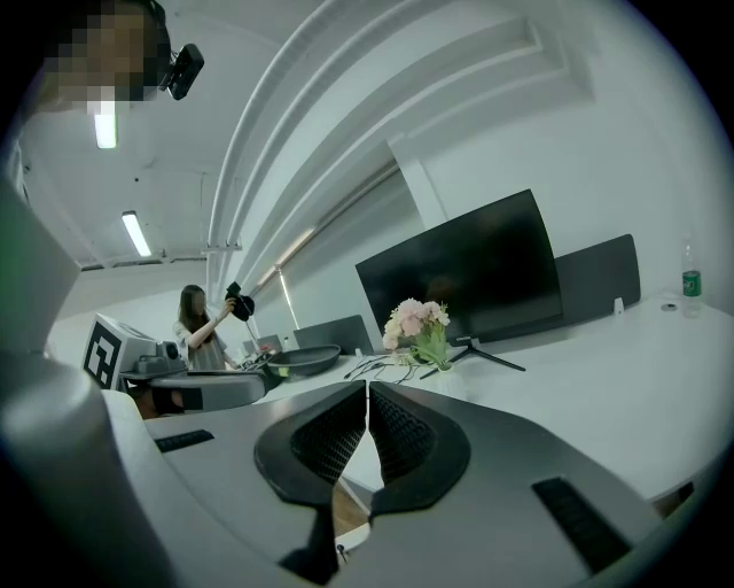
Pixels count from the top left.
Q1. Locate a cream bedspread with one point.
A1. Can't see any cream bedspread.

Q2. Give an estimate of the distance between the surface at 327,450 and the surface at 258,383. I need it in millimeters.
A2. 100

Q3. Where in the image can you see the flowers?
A3. 416,324

Q4. what is distance of the surface at 297,244 to the camera
I need it in millimeters.
A4. 1523

